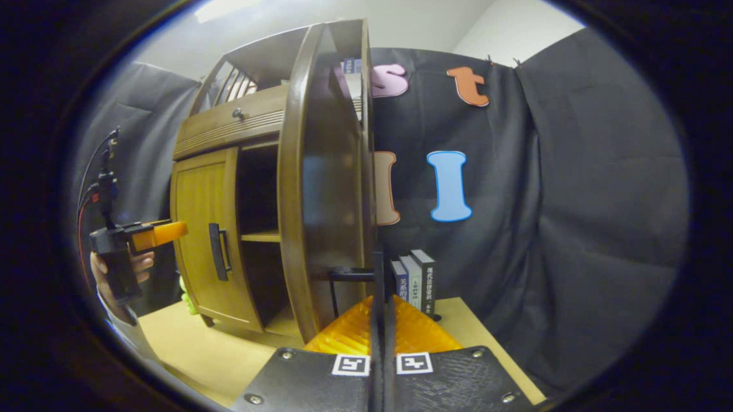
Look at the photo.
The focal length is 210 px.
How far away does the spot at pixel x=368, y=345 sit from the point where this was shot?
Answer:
7.3 cm.
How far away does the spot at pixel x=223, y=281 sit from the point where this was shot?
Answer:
37.9 cm.
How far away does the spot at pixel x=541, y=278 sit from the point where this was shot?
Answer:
59.0 cm.
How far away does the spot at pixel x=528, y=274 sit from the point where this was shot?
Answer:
65.4 cm.
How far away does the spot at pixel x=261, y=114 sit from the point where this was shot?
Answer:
36.5 cm.
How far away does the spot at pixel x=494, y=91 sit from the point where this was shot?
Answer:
70.3 cm.
